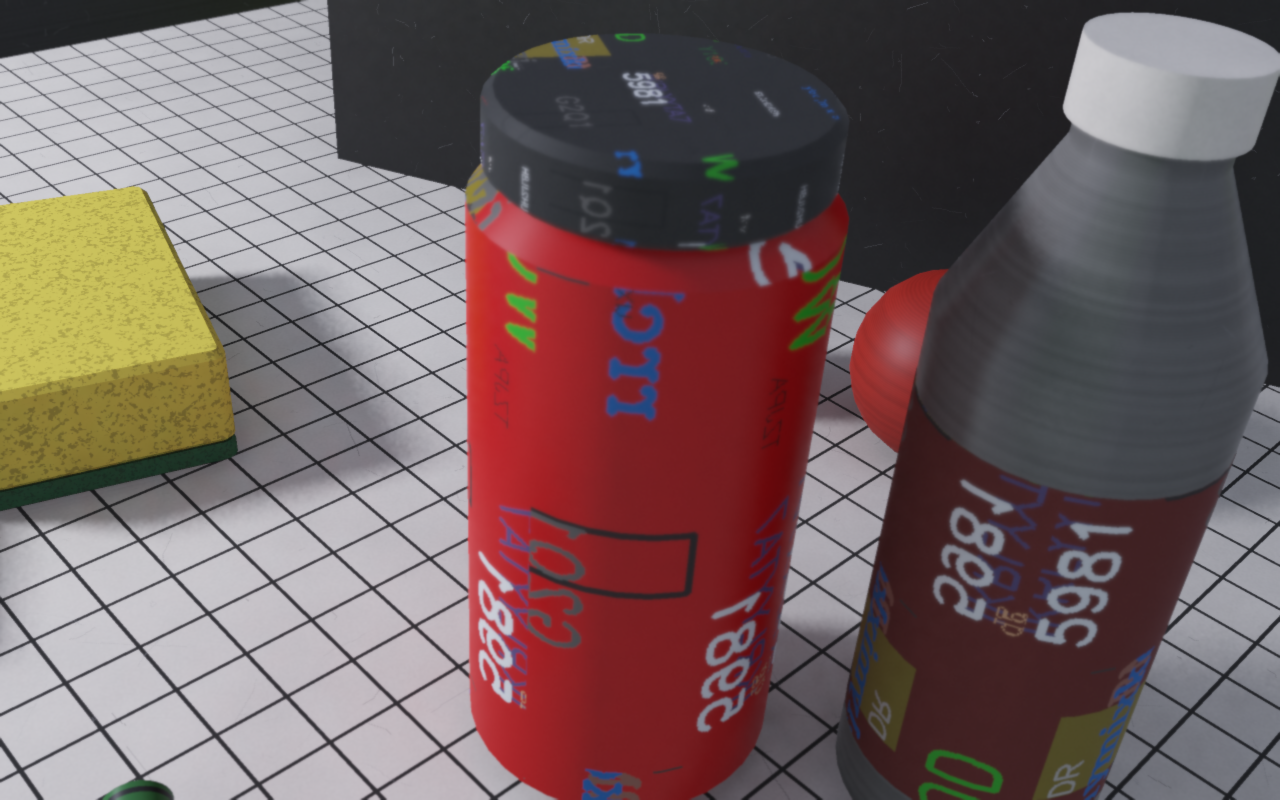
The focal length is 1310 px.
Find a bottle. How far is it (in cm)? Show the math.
Position in the image: (1067, 434)
Edges: (913, 384), (1234, 456)
Size in pixels = √((1234 − 913)² + (456 − 384)²) = 329 px
Actual size ≈ 5.5 cm
Distance = focal length × actual size ÷ size in pixels = 1310 × 5.5 ÷ 329 = 21.9 cm
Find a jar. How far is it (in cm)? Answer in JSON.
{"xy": [641, 400], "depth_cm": 21.8}
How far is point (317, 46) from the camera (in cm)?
65.7
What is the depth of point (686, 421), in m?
0.22
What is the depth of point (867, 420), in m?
0.39
